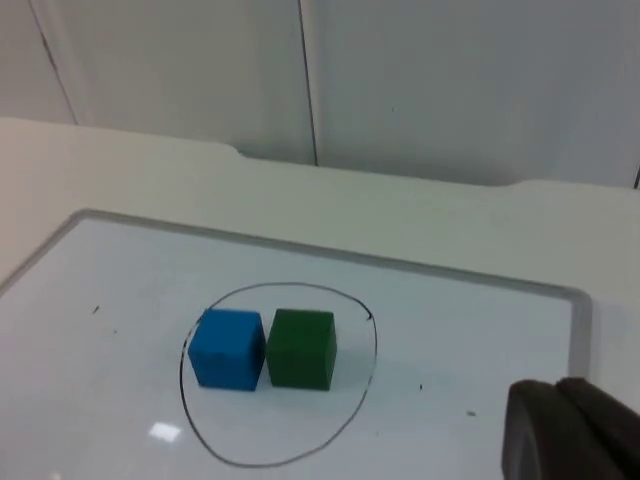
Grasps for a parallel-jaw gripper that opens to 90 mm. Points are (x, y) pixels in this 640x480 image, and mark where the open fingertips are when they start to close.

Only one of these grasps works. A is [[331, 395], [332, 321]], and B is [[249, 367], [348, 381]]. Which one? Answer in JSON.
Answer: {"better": "A", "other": "blocked"}

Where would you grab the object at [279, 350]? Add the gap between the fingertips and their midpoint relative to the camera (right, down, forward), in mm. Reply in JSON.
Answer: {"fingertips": [[318, 390], [335, 327]], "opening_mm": 71, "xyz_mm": [7, 85, 517]}

